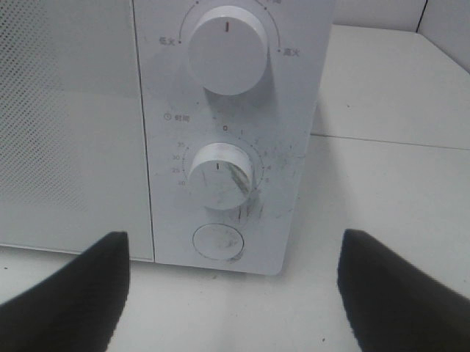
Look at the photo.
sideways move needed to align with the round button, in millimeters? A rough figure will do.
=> 9 mm to the left
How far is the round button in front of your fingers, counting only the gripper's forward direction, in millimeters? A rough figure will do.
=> 118 mm
